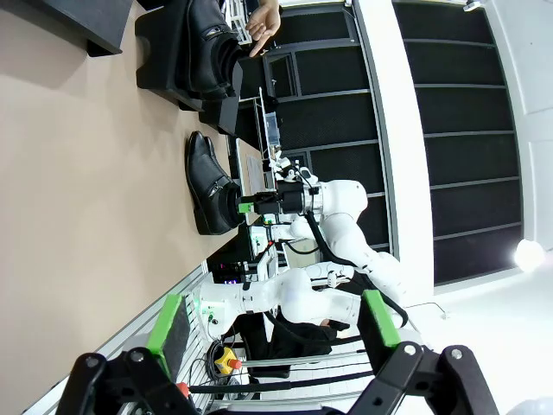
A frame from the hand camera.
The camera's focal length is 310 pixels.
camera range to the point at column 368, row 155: 4.74 m.
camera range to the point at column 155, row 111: 0.60 m.
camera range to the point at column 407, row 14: 4.06 m.
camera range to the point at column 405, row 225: 4.43 m.
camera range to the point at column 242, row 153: 2.17 m.
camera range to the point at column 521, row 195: 4.09 m.
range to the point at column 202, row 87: 0.57 m.
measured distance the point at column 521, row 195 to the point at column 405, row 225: 2.23 m.
